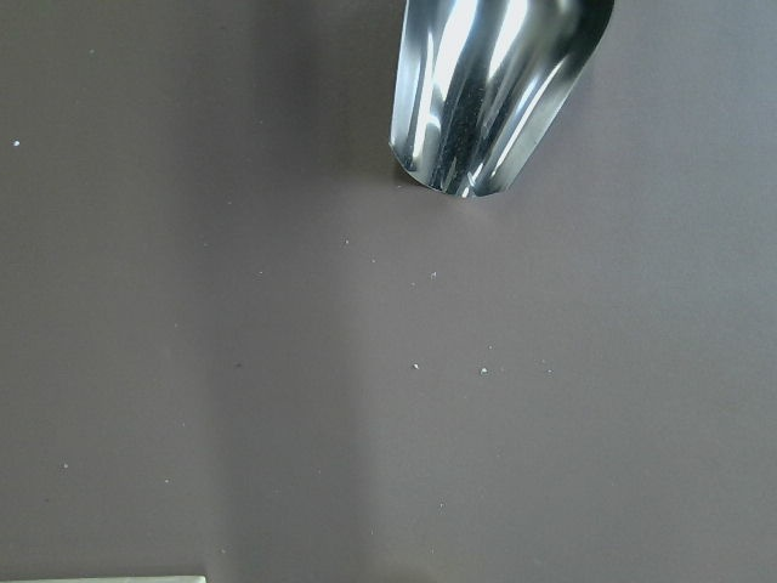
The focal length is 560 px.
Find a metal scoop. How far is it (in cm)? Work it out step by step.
Position in the image: (489, 67)
Edge pixels: (397, 83), (564, 101)
Apparent size = √((564 - 397)² + (101 - 83)²) = 168 px
Physical size ≈ 8.3 cm
Depth = focal length · physical size / apparent size = 560 · 8.3 / 168 = 27.7 cm
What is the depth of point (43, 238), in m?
0.333
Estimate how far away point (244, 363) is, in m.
0.335
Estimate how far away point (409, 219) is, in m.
0.318
